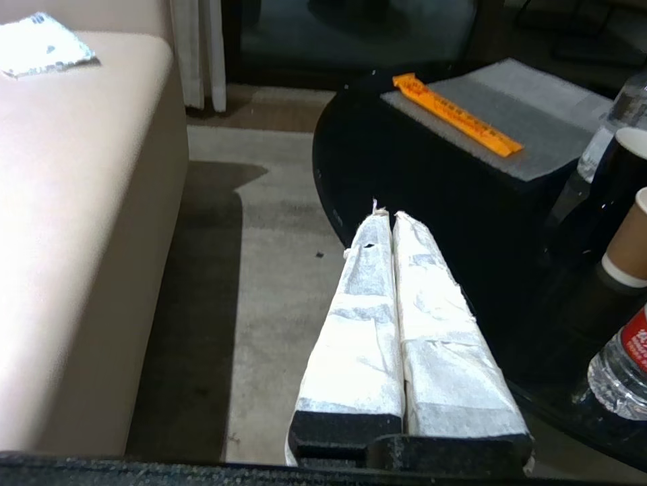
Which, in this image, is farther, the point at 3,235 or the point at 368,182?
the point at 368,182

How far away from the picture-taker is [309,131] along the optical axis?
148.0cm

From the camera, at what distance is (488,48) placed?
1636 mm

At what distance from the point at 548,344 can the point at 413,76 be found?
557 millimetres

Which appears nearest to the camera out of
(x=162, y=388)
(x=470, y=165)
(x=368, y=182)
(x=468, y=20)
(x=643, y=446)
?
(x=643, y=446)

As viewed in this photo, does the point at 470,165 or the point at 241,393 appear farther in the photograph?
the point at 241,393

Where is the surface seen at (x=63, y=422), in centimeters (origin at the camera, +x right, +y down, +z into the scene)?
(-21.4, 14.8, 36.8)

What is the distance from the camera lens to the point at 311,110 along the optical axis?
159.0 cm

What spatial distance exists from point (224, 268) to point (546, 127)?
0.718 m

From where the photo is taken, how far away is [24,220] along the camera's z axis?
448 millimetres

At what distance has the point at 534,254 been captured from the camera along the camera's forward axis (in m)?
0.499

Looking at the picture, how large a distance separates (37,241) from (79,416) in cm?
17.0

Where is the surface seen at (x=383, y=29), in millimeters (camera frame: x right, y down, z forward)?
(218, -767, 1563)

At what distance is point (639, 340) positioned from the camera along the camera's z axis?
31.3 centimetres

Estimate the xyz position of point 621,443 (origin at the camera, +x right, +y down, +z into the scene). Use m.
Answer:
(0.242, 0.163, 0.335)

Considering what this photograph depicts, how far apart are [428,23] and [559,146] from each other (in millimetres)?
1063

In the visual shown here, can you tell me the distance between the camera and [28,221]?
448mm

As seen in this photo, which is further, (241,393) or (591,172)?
(241,393)

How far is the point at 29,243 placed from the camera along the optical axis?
42.9 cm

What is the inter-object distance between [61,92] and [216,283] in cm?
47.1

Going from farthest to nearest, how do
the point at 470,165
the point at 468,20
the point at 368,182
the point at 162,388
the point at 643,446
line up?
the point at 468,20
the point at 162,388
the point at 470,165
the point at 368,182
the point at 643,446

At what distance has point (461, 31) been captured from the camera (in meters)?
1.590

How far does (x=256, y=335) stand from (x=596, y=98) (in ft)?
2.859
